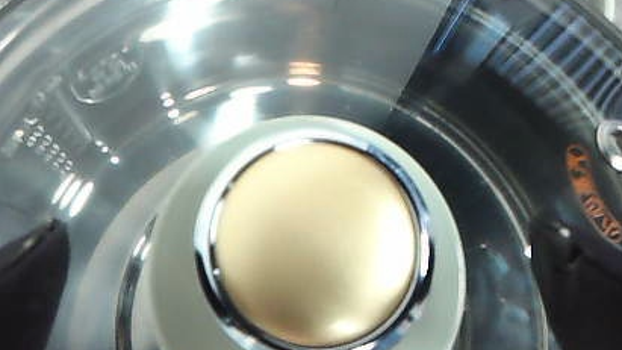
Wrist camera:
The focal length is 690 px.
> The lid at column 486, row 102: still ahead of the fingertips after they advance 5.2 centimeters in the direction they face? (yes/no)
Yes
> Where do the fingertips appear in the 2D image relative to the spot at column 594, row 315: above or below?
Above
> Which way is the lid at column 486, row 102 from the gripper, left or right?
Right
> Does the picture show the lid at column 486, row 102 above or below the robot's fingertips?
Above
